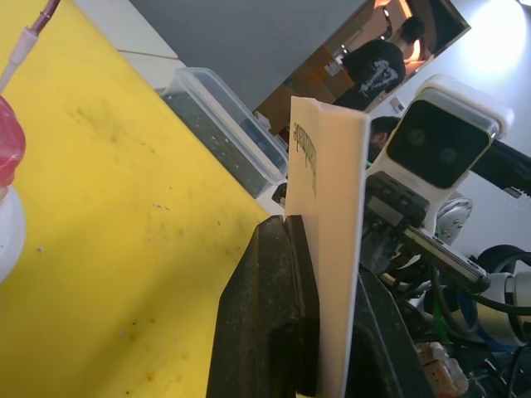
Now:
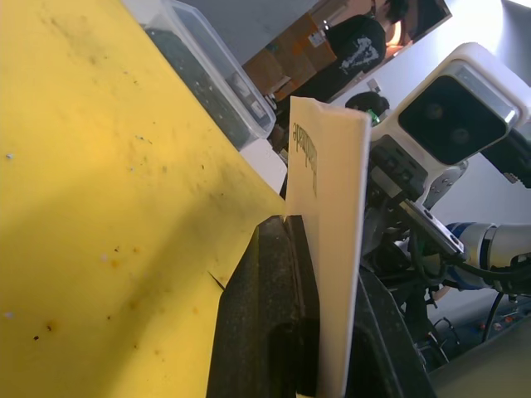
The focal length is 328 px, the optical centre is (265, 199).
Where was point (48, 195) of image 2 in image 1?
[72, 279]
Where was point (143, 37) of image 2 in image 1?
[160, 104]
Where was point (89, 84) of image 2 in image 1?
[109, 163]
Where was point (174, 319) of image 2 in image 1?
[190, 386]
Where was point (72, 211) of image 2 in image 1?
[94, 291]
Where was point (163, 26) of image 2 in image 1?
[178, 88]
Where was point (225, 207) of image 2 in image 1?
hidden
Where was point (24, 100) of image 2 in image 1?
[53, 192]
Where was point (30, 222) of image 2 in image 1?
[56, 309]
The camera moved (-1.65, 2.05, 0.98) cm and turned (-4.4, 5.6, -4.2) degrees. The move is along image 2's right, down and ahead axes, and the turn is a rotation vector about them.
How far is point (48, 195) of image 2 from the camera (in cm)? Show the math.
Same point in image 1: (72, 279)
Lens distortion: small
Corrected for the turn = (72, 279) rotated by (4.4, -5.6, 4.2) degrees = (25, 241)
Shift in y = 241 - 195 = 46 px
Pixels from centre = 241 - 199 = 42 px
Depth = (focal length · move down - pixels from centre · move ahead) / shift = (328 · 2.05 - 42 · 0.98) / 46 = (672.4 - 41.16) / 46 = 631.24 / 46 = 13.7 cm
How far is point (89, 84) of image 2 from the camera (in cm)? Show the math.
Same point in image 1: (109, 163)
Lens distortion: small
Corrected for the turn = (109, 163) rotated by (4.4, -5.6, 4.2) degrees = (70, 121)
Shift in y = 121 - 84 = 37 px
Pixels from centre = 121 - 199 = -78 px
Depth = (focal length · move down - pixels from centre · move ahead) / shift = (328 · 2.05 - (-78) · 0.98) / 37 = (672.4 - (-76.44)) / 37 = 748.84 / 37 = 20.2 cm
